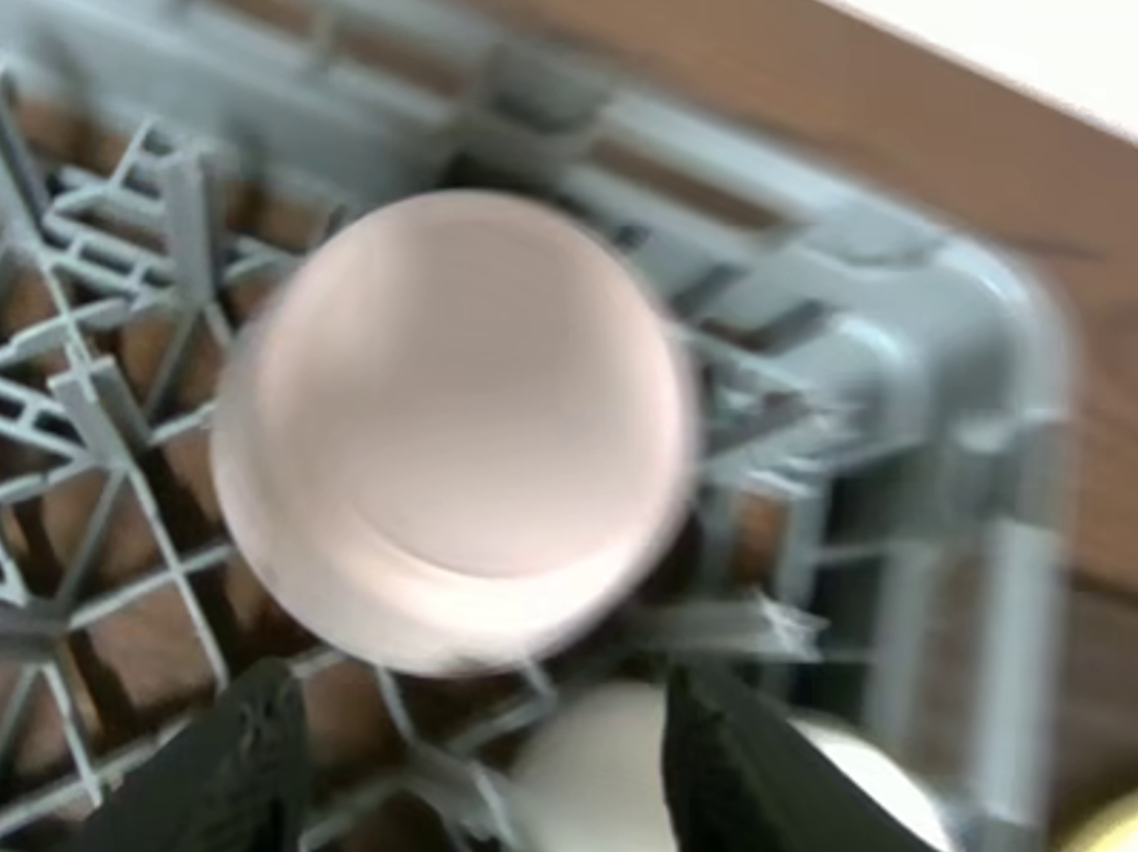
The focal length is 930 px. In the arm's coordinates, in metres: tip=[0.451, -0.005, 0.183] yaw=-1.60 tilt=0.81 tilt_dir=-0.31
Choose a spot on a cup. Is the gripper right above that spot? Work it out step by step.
Cup: at (456, 427)
Going straight down, the gripper lands at: (292, 686)
Gap right in the picture ≈ 0.021 m
Gap up in the picture ≈ 0.054 m
Picture right, in the arm's axes = (cos(yaw), sin(yaw)) = (cos(-1.60), sin(-1.60)) = (-0.029, -1.000)
Picture up, in the arm's axes = (-sin(yaw), cos(yaw)) = (1.000, -0.029)
Move = gap right × picture right + gap up × picture up = 0.021 × (-0.029, -1.000) + 0.054 × (1.000, -0.029) = (0.053, -0.023) m
Target = tip + move = (0.451, -0.005) + (0.053, -0.023) = (0.504, -0.028) m
Distance to move = √(0.053² + (-0.023)²) = 0.058 m
Lined up (within 0.02 m)? 0.058 ≥ 0.02, so no
